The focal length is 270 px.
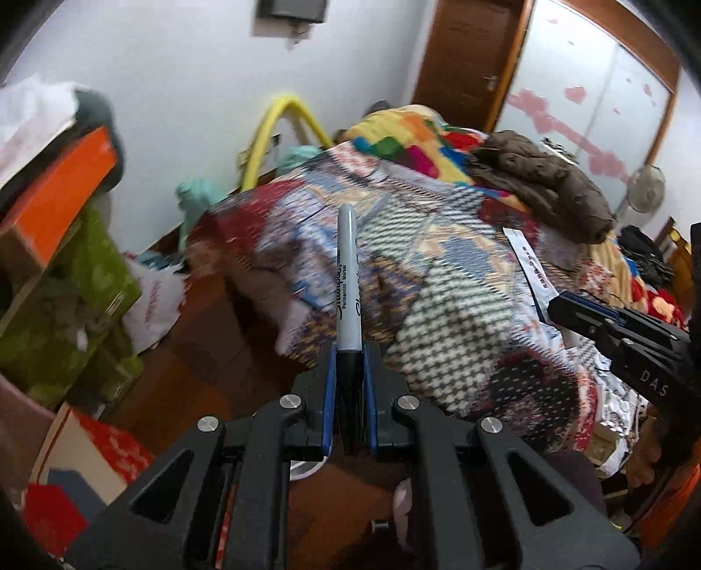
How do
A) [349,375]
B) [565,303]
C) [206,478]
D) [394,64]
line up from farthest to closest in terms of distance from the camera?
[394,64] > [565,303] > [349,375] > [206,478]

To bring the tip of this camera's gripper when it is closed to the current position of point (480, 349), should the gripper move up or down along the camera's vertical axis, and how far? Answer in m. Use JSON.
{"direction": "down", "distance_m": 0.087}

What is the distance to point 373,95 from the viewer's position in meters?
1.89

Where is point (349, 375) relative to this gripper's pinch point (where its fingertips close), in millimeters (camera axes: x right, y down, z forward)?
(0, 4, -23)

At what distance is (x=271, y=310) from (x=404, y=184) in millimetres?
560

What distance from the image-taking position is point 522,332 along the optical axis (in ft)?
1.39

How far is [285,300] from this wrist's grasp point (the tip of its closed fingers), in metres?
0.35

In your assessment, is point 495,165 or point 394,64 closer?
point 495,165

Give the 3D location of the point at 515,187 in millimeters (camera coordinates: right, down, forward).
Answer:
(496, -284, 664)

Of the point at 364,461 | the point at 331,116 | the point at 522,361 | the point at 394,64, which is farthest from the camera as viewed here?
the point at 394,64

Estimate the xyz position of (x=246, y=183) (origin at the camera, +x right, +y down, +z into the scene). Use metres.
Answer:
(-0.497, -0.470, 1.164)

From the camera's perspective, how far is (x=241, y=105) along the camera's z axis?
94.6cm

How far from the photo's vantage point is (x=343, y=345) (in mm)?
116

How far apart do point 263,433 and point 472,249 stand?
587 millimetres

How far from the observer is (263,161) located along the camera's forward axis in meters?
1.27

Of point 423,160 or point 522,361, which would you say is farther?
point 423,160

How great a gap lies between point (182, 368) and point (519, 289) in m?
0.96

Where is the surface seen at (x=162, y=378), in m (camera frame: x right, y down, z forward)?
(-0.603, 0.309, 0.670)

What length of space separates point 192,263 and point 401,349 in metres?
0.51

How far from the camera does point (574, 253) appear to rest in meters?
0.61

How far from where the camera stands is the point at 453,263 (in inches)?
20.17

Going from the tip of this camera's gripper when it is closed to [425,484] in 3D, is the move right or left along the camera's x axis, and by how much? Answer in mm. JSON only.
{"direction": "right", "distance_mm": 17}

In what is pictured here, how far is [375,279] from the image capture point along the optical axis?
18.33 inches

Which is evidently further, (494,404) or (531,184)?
(531,184)

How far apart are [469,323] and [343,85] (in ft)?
5.85

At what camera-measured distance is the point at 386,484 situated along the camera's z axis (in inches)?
23.54

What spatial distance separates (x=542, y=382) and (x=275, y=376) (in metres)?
0.71
